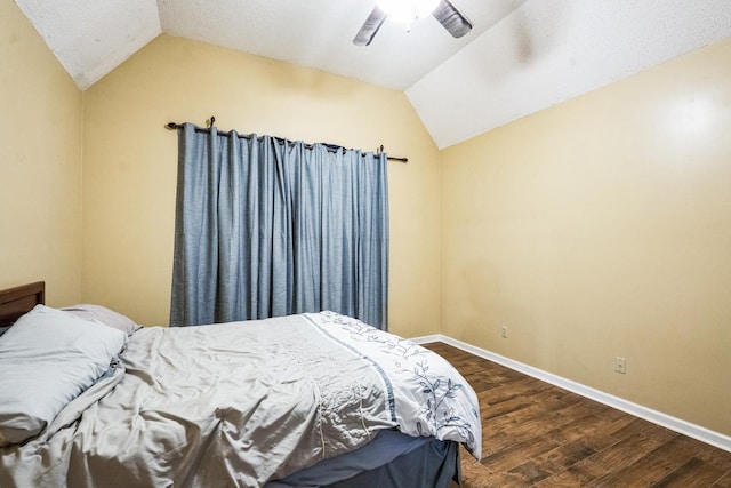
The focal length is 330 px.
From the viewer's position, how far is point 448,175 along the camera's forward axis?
4.02 meters

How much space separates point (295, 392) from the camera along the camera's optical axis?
4.24 feet

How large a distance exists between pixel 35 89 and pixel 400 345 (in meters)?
2.49

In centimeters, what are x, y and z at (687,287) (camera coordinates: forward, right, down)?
(209, 203, 27)

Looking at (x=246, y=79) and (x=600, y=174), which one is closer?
(x=600, y=174)

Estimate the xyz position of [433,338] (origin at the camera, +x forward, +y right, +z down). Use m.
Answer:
(4.07, 0.84, 1.17)

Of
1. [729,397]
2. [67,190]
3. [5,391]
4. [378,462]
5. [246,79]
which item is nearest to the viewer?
[5,391]

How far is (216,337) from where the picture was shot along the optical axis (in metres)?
2.02

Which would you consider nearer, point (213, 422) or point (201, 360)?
point (213, 422)

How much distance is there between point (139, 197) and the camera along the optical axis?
271 cm

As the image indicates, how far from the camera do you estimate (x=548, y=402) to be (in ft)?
8.09

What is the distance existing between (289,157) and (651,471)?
3301 millimetres

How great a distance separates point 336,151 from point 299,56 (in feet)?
3.03

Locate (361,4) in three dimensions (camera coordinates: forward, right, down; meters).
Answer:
(2.41, -0.03, -1.75)

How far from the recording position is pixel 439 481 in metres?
1.48

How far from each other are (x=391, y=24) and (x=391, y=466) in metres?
2.97

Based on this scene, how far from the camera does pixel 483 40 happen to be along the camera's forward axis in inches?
110

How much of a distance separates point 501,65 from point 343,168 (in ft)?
5.58

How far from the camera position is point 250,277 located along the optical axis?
2.92 m

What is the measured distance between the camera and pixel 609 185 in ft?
8.10

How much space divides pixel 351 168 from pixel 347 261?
961mm

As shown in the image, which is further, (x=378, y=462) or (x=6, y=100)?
(x=6, y=100)

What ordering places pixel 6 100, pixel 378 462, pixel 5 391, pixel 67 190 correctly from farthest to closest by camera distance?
pixel 67 190, pixel 6 100, pixel 378 462, pixel 5 391
